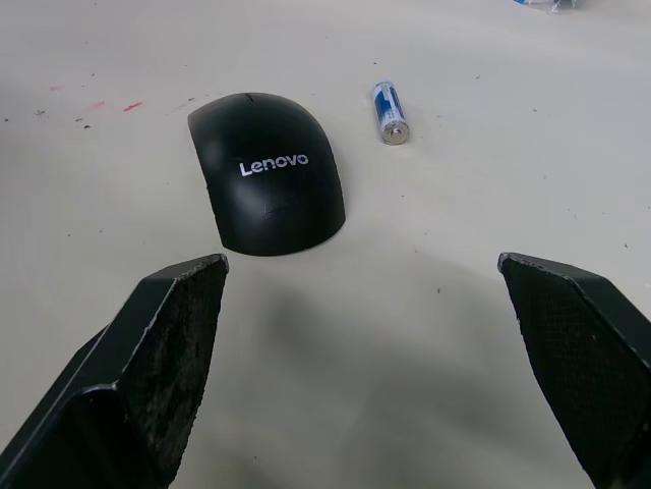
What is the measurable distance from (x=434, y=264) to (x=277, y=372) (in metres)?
0.07

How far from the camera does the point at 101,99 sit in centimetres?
21.0

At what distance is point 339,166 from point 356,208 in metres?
0.03

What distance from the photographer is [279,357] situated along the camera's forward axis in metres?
0.11

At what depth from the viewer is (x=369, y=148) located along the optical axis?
188 millimetres

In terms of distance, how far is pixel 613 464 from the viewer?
0.06 m

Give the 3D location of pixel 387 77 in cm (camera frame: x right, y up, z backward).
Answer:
(3.7, 9.7, -23.9)

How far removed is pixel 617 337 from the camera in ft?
0.20

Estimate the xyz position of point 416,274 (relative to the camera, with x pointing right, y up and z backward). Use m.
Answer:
(0.031, -0.012, -0.136)

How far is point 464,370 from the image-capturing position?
0.11m

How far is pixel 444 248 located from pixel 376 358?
0.171 ft

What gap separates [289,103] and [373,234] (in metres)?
0.08

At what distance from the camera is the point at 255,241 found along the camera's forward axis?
0.14 meters

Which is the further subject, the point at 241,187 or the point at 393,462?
the point at 241,187

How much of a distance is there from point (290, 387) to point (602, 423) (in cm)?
6.7

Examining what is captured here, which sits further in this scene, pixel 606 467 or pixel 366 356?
pixel 366 356

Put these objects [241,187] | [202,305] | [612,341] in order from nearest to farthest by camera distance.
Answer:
[612,341]
[202,305]
[241,187]

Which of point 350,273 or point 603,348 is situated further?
point 350,273

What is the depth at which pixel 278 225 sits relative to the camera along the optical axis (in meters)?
0.14

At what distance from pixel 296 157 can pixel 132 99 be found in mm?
115

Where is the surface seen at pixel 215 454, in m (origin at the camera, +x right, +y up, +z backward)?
(-0.024, -0.046, -0.084)

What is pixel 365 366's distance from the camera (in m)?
0.11

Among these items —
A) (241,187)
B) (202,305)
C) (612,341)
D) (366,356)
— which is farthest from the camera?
(241,187)
